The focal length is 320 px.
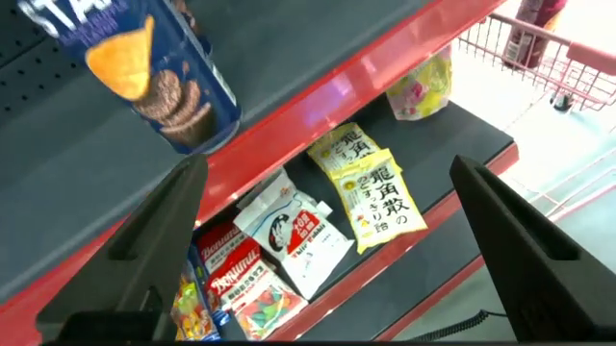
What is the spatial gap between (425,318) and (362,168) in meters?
0.568

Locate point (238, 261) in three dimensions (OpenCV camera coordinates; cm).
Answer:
(-13.2, 15.6, 61.2)

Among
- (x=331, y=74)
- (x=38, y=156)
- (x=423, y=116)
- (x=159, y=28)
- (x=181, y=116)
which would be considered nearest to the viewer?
(x=159, y=28)

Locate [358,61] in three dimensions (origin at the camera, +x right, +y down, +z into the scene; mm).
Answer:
(41, -96, 255)

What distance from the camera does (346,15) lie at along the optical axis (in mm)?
276

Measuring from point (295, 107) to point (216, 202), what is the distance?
0.324 ft

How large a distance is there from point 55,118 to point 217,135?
0.277m

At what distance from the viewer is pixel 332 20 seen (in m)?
0.280

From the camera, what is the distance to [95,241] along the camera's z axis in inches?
9.42

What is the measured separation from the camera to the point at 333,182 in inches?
26.38

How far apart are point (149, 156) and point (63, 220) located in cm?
8.7

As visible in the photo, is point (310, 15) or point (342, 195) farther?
point (342, 195)

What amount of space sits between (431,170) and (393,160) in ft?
0.254

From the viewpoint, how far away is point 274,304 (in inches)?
22.73

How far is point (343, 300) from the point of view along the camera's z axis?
588mm

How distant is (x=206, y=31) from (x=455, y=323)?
97.2 cm

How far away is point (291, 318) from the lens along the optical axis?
1.867 feet

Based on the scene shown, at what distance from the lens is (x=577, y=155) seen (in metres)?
1.039

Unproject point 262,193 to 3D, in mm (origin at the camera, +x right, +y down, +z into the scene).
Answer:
(-90, 26, 645)

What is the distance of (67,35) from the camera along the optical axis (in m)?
0.169

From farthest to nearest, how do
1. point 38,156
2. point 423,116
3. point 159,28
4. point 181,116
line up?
point 423,116 → point 38,156 → point 181,116 → point 159,28

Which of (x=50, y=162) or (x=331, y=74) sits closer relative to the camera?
(x=331, y=74)

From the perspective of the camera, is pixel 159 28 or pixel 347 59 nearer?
pixel 159 28
